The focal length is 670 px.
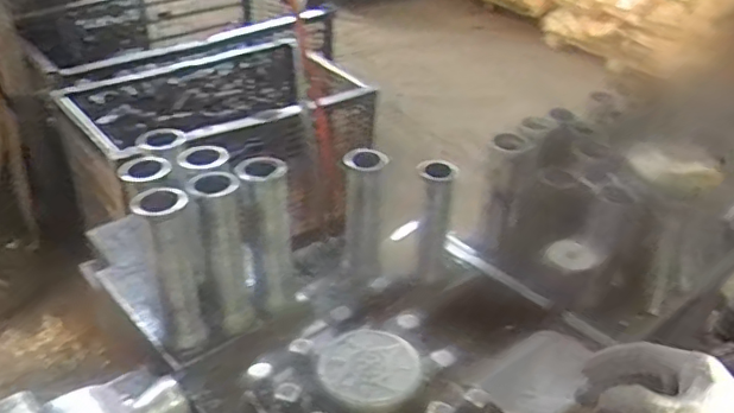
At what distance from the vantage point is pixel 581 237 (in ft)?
3.285

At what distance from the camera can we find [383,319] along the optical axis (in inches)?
37.94

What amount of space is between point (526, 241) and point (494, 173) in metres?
0.125

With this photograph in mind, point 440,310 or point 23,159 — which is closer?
point 440,310

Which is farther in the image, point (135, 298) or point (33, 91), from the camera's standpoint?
point (33, 91)

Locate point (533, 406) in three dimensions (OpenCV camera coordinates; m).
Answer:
(0.163, 0.196, 0.653)

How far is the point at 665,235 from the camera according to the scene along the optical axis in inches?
38.35

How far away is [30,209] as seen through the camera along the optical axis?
2.282m

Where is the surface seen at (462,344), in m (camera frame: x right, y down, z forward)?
(0.137, 0.198, 0.954)

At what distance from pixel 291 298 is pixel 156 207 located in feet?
0.729

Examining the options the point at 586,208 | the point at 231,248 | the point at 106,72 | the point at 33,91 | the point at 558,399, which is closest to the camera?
the point at 558,399

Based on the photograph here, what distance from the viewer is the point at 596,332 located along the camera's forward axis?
0.905 metres

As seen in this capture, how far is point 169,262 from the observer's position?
70.5 cm

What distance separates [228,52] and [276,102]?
0.270 m

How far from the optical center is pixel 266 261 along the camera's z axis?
78.8 centimetres

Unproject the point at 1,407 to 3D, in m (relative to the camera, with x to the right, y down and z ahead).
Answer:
(-0.282, 0.156, 0.516)

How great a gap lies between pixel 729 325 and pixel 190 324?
158.4cm

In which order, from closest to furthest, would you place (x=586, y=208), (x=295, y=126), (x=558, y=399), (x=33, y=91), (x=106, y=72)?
(x=558, y=399)
(x=586, y=208)
(x=295, y=126)
(x=33, y=91)
(x=106, y=72)

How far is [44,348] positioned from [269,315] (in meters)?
1.062

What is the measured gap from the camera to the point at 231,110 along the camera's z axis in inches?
97.34

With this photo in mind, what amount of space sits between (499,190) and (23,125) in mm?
1749

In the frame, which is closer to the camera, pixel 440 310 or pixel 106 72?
pixel 440 310

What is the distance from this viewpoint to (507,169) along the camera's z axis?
0.975 m
